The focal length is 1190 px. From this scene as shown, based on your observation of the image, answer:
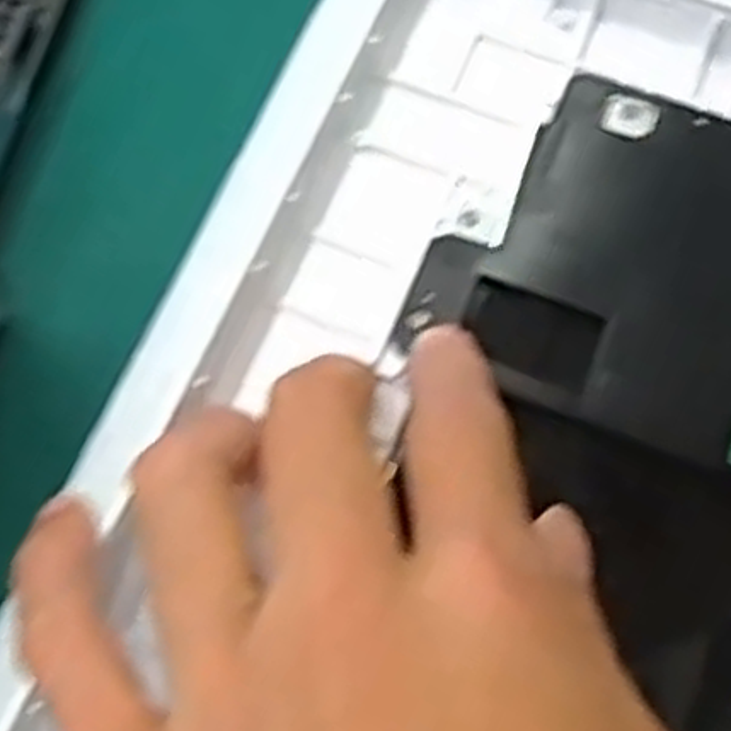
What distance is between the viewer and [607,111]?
0.287 m

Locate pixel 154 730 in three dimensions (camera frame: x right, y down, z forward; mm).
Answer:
(-32, 54, 181)

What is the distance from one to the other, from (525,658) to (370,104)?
157 millimetres

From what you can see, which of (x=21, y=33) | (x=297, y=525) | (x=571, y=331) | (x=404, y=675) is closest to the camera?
(x=404, y=675)

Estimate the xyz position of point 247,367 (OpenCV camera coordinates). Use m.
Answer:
(-0.025, 0.000, 0.254)

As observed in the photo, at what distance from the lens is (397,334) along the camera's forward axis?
260 mm

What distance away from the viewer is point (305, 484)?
189 mm

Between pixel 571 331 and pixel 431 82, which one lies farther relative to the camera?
pixel 431 82

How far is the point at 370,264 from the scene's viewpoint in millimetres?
267

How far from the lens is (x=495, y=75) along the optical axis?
0.292 meters

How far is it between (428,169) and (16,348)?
10.6cm

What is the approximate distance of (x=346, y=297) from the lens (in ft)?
0.863

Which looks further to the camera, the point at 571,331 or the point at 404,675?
the point at 571,331

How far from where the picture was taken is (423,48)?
0.293 meters

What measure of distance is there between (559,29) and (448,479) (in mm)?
155

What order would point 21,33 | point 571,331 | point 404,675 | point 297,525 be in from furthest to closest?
1. point 21,33
2. point 571,331
3. point 297,525
4. point 404,675

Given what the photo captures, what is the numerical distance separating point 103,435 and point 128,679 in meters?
0.078

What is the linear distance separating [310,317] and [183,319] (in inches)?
1.17

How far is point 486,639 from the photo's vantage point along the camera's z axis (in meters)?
0.168

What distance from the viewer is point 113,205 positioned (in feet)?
0.997

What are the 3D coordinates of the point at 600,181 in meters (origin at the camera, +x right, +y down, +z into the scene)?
(0.056, -0.044, 0.279)

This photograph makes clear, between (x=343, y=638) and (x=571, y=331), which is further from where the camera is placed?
(x=571, y=331)

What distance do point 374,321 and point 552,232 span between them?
4.8 cm
